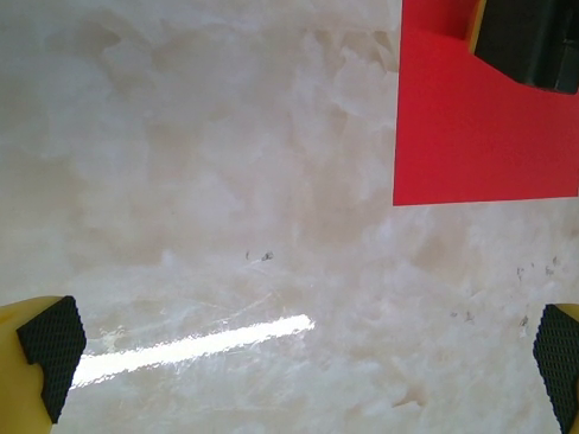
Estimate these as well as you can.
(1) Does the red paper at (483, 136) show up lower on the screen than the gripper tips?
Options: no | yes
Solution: no
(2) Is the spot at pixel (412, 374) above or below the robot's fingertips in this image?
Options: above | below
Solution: below
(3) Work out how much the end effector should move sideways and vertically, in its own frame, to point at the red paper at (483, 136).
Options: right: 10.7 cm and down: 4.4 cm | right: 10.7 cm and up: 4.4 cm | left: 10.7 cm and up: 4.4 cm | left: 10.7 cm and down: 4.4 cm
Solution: right: 10.7 cm and down: 4.4 cm
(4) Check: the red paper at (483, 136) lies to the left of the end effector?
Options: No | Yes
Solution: No
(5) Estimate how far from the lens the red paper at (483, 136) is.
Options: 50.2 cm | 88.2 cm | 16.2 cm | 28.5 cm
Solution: 28.5 cm
